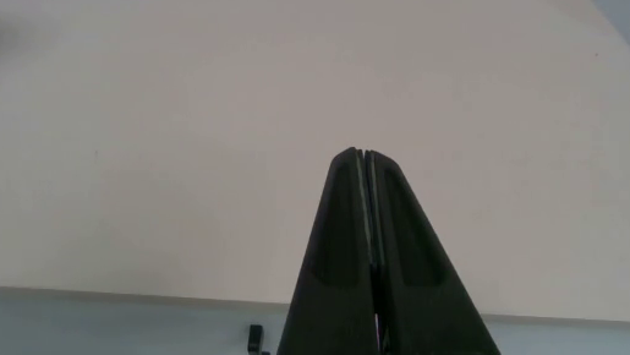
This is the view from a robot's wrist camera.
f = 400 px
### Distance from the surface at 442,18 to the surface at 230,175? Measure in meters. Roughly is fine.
0.38 m.

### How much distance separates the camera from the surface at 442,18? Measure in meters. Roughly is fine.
0.55 m.

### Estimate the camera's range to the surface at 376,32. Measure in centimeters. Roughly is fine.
52 cm.

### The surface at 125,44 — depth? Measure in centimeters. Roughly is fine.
48 cm.

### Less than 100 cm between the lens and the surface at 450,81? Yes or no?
Yes.

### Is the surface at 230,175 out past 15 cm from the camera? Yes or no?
Yes.

